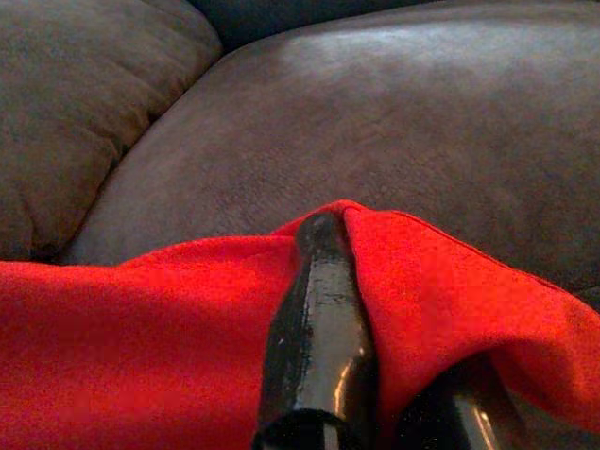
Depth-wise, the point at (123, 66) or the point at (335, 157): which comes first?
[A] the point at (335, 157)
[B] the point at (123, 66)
A
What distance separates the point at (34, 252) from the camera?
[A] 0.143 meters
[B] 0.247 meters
B
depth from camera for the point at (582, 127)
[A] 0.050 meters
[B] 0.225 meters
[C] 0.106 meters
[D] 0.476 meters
B
